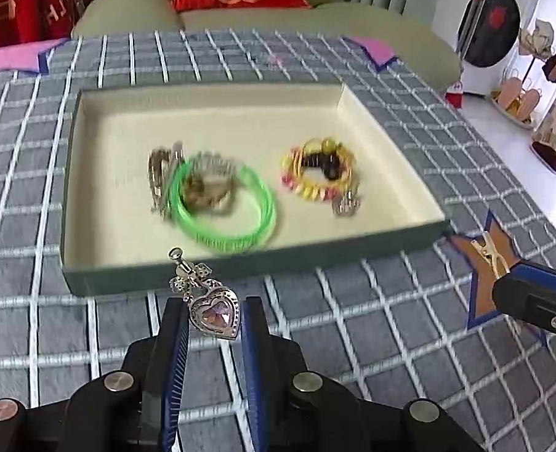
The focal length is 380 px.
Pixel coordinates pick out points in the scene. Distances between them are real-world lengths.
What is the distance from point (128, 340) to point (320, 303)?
0.418 feet

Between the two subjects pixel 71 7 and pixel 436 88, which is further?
pixel 436 88

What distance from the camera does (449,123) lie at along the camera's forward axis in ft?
1.568

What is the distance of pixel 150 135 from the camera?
331 millimetres

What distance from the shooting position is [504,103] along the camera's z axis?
79.09 inches

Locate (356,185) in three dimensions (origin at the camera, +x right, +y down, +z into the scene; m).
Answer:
(0.071, -0.035, 0.337)

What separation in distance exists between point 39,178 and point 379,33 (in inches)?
36.90

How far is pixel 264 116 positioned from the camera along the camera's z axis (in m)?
0.386

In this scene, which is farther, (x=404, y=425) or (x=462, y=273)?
(x=462, y=273)

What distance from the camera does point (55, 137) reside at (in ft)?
1.011

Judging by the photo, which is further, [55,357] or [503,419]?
[503,419]

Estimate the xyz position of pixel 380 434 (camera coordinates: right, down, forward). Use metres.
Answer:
(0.023, 0.044, 0.070)

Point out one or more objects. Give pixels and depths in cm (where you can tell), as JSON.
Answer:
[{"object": "green bangle", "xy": [224, 203]}, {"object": "heart pendant", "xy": [215, 312], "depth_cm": 13.1}, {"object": "tray", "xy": [88, 277], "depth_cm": 20.0}]

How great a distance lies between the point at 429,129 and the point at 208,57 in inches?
12.00

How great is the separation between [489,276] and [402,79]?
0.357 meters

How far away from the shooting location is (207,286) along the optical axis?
0.136 meters

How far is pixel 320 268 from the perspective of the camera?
0.273m

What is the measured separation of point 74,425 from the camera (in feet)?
0.191
